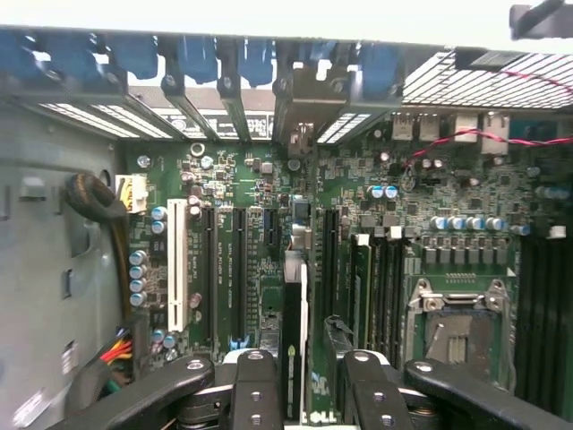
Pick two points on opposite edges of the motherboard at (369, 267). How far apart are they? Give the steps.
True span ≈ 27.5 cm
Edge pixels: (131, 293), (520, 251)
Span in pixels = √((520 − 131)² + (293 − 251)²) = 391 px
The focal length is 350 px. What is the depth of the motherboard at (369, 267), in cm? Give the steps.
Distance from the camera = focal length × true span ÷ span in pixels = 350 × 27.5 ÷ 391 = 24.6 cm
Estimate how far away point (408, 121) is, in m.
0.23
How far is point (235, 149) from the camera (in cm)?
23.7
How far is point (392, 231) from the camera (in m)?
0.23
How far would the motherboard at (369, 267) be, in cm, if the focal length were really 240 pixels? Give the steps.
Distance from the camera = focal length × true span ÷ span in pixels = 240 × 27.5 ÷ 391 = 16.9 cm
